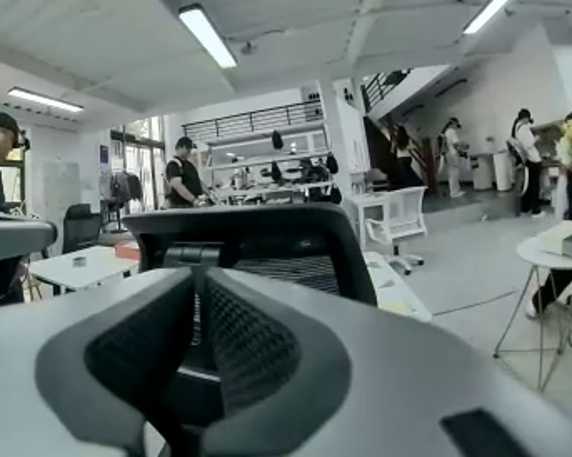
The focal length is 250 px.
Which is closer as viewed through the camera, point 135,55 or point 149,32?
point 149,32

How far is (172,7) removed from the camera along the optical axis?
1.393m

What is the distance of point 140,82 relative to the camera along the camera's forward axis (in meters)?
2.953

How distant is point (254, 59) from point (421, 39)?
261.9cm

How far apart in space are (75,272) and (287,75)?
3.973 m

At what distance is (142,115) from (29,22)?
2.925 m

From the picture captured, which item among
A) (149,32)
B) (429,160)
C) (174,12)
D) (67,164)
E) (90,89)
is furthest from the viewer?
(429,160)

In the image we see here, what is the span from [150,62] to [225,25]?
122.6 cm

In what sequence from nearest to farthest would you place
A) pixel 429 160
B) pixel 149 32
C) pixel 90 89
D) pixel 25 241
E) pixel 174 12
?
pixel 25 241, pixel 174 12, pixel 149 32, pixel 90 89, pixel 429 160

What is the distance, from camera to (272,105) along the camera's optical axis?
509.5cm

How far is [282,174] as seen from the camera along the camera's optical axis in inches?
145.53

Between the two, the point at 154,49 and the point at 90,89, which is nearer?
the point at 154,49

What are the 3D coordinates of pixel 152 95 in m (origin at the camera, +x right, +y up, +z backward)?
(-2.347, 2.333, -3.623)

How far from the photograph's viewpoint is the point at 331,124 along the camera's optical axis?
12.327 feet

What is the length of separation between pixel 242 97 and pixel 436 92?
4.275m

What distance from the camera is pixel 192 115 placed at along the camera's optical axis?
479.0 centimetres

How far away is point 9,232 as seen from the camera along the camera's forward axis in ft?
0.417

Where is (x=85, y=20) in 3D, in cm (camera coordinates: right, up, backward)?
(-178.8, 186.5, -127.2)

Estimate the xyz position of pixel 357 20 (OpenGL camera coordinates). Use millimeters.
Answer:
(1058, 2368, -2446)

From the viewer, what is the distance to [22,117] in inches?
102.06

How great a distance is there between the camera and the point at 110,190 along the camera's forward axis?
167.51 inches

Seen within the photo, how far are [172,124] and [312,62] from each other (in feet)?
10.366

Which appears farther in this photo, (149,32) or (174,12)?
(149,32)
